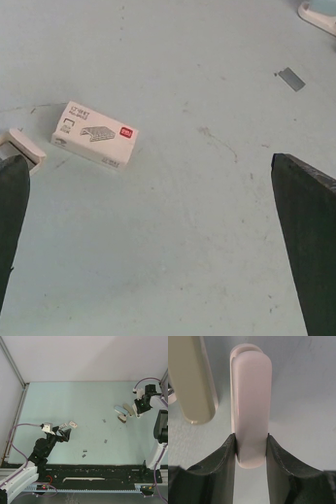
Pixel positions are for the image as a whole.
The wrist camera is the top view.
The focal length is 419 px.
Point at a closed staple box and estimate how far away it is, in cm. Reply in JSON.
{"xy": [95, 135], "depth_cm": 28.7}
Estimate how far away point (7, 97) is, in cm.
30.4
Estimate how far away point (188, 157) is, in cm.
32.4
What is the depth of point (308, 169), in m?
0.122
